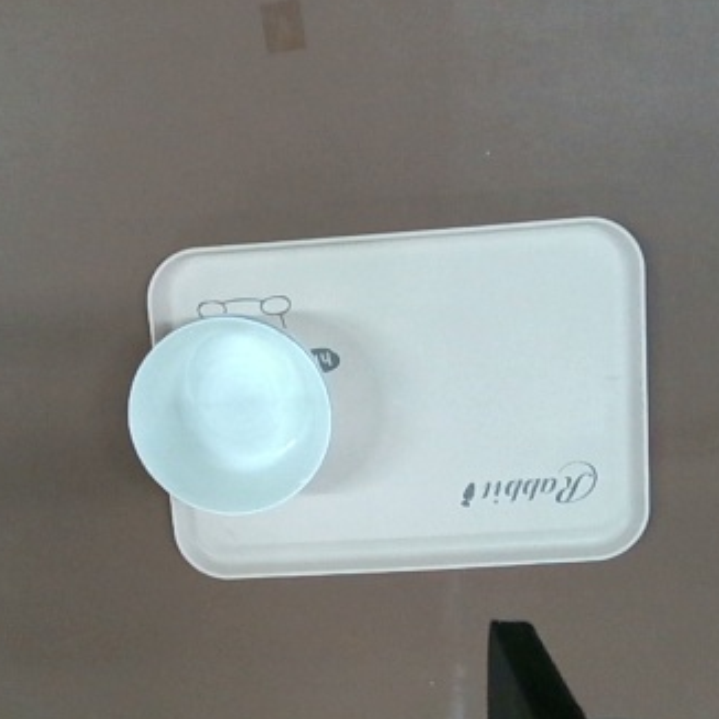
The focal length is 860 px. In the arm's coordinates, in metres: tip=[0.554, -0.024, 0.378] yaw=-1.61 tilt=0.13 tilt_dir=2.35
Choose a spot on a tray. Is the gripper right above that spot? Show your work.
Tray: pixel (479, 351)
Where the gripper would land: (331, 302)
Error right in the picture ≈ 0.093 m
Error up in the picture ≈ -0.032 m
Picture right, in the arm's axes = (cos(yaw), sin(yaw)) = (cos(-1.61), sin(-1.61)) = (-0.039, -0.999)
Picture up, in the arm's axes = (-sin(yaw), cos(yaw)) = (0.999, -0.039)
Move = error right · picture right + error up · picture up = 0.093 · (-0.039, -0.999) + (-0.032) · (0.999, -0.039) = (-0.036, -0.092) m
New position = tip + move = (0.554, -0.024) + (-0.036, -0.092) = (0.518, -0.116) m
Distance to move = √((-0.036)² + (-0.092)²) = 0.099 m
Lined up (within 0.02 m)? 0.099 ≥ 0.02, so no
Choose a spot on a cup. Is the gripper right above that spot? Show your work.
Cup: pixel (230, 404)
Where the gripper would land: (331, 302)
Error right in the picture ≈ -0.064 m
Error up in the picture ≈ -0.063 m
Picture right, in the arm's axes = (cos(yaw), sin(yaw)) = (cos(-1.61), sin(-1.61)) = (-0.039, -0.999)
Picture up, in the arm's axes = (-sin(yaw), cos(yaw)) = (0.999, -0.039)
Move = error right · picture right + error up · picture up = -0.064 · (-0.039, -0.999) + (-0.063) · (0.999, -0.039) = (-0.060, 0.066) m
New position = tip + move = (0.554, -0.024) + (-0.060, 0.066) = (0.494, 0.042) m
Distance to move = √((-0.060)² + 0.066²) = 0.089 m
Lined up (within 0.02 m)? 0.089 ≥ 0.02, so no
